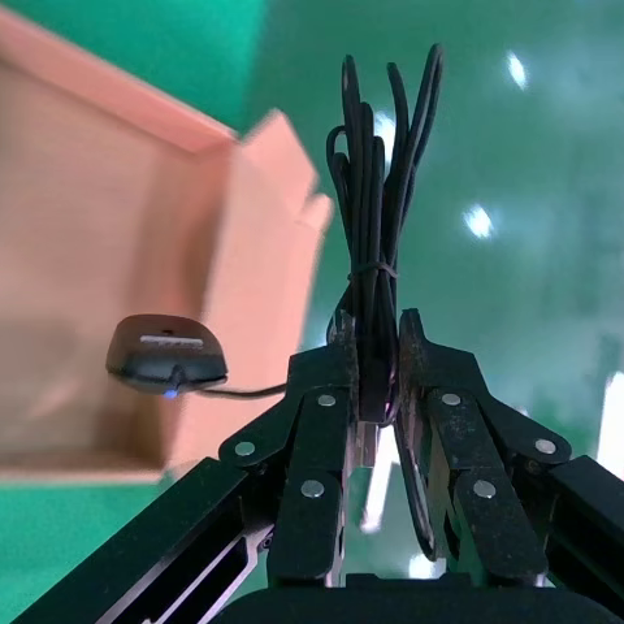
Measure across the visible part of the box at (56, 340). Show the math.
Actual span ≈ 24.5 cm
Edges: (6, 478), (149, 87)
Apparent span = sqrt((149 - 6)^2 + (478 - 87)^2) = 416 px
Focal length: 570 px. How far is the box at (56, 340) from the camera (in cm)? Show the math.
Distance from the camera = focal length * actual span / apparent span = 570 * 24.5 / 416 = 33.6 cm
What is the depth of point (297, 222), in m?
0.482
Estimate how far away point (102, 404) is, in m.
0.368
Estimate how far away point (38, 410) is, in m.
0.340
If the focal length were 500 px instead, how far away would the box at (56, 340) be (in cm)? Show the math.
Distance from the camera = focal length * actual span / apparent span = 500 * 24.5 / 416 = 29.4 cm
